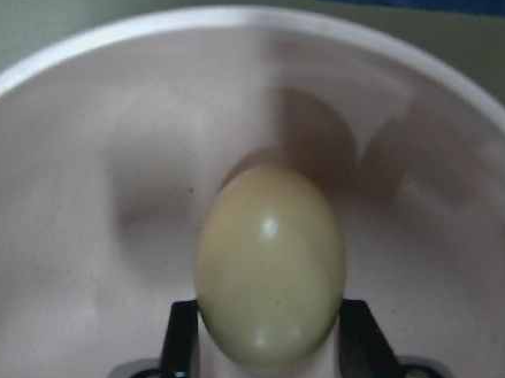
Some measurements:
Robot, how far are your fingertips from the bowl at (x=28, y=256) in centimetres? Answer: 7.4
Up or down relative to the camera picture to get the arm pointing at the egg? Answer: up
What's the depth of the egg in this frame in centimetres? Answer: 13.8
